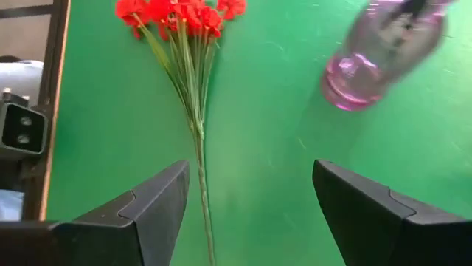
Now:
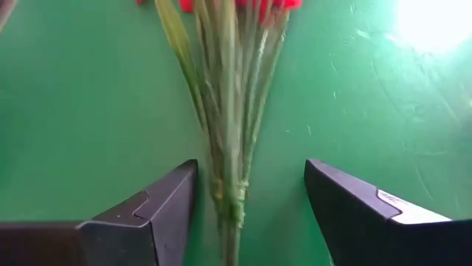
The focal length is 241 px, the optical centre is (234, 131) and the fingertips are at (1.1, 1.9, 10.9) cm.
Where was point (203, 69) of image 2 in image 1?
[179, 79]
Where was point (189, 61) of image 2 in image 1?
[173, 75]
